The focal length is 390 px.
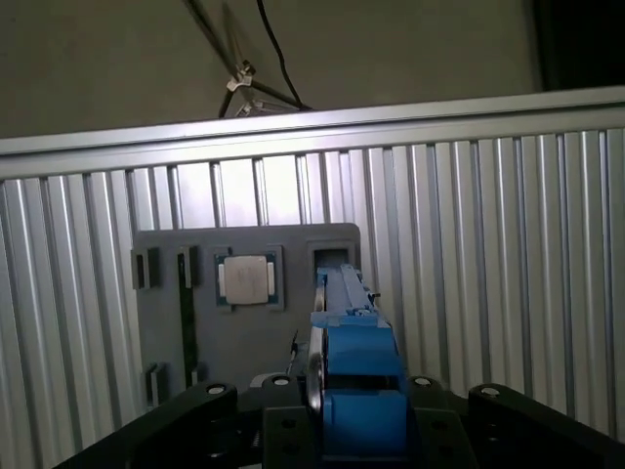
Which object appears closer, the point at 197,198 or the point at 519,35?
the point at 197,198

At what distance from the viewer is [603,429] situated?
1.184 feet

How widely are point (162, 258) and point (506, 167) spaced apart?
12.86 inches

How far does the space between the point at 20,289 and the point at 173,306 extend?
152 millimetres

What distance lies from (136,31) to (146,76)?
0.148 m

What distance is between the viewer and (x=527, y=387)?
1.185ft

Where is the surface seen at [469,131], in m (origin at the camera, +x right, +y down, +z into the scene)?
(0.147, -0.101, 0.359)

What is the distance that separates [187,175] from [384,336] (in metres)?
0.290

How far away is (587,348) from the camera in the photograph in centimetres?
36.0

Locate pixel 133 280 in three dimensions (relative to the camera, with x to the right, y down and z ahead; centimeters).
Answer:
(-15.3, 3.5, 32.9)

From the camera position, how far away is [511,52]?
1173mm

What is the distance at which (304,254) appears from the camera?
342 mm

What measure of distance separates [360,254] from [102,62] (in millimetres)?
1228

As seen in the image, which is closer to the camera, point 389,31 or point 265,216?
point 265,216

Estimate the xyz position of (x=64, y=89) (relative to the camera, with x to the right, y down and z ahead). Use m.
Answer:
(-0.769, -0.468, 1.189)

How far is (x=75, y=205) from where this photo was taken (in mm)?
358

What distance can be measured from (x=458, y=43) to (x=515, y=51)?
17.4 centimetres

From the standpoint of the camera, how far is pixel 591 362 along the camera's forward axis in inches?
14.18

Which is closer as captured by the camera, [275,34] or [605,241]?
[605,241]

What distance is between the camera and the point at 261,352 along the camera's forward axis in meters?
0.347

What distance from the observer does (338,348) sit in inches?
4.74
